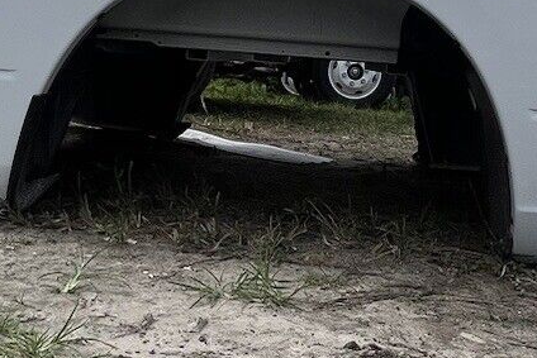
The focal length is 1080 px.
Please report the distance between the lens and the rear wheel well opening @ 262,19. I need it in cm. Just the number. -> 226.7
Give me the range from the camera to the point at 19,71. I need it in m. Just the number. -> 2.041
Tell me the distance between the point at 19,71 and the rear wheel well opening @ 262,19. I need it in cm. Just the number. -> 51.4
